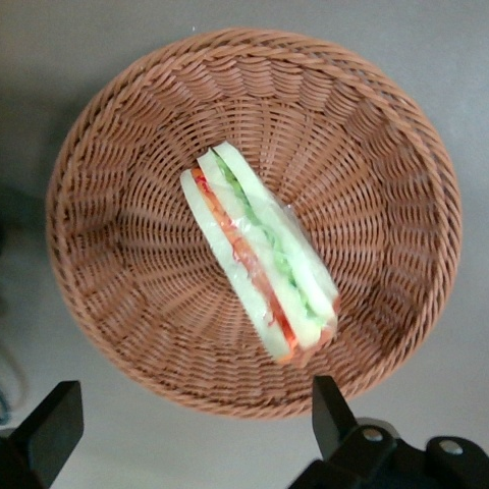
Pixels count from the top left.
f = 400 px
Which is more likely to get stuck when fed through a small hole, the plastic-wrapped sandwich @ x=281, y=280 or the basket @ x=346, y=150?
the basket
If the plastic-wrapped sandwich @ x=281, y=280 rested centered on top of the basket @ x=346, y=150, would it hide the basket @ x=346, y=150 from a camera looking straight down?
no
